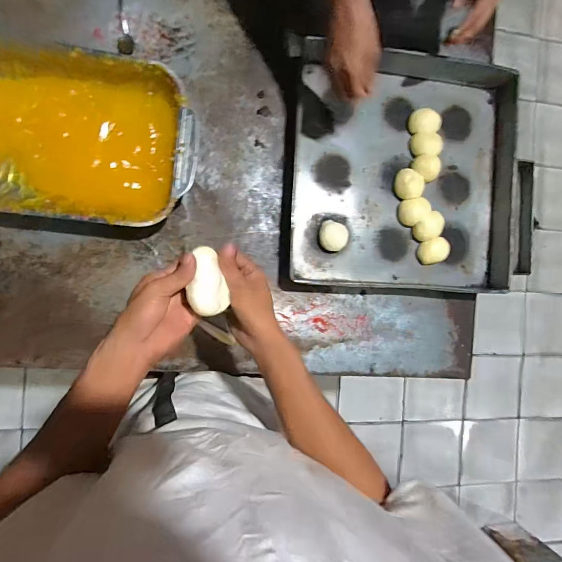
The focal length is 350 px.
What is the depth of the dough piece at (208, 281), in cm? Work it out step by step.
Opposite edges: (193, 249), (214, 316)
Physical size ≈ 8.5 cm
Apparent size = √((214 - 193)² + (316 - 249)²) = 70 px
Depth = focal length × physical size / apparent size = 350 × 8.5 / 70 = 42.5 cm
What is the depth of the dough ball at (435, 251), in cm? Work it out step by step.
Opposite edges: (416, 251), (450, 251)
Physical size ≈ 6.9 cm
Apparent size = 450 - 416 = 34 px
Depth = focal length × physical size / apparent size = 350 × 6.9 / 34 = 71.0 cm
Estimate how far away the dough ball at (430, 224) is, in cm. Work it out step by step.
Opposite edges: (413, 226), (444, 226)
Physical size ≈ 6.3 cm
Apparent size = 444 - 413 = 31 px
Depth = focal length × physical size / apparent size = 350 × 6.3 / 31 = 71.1 cm
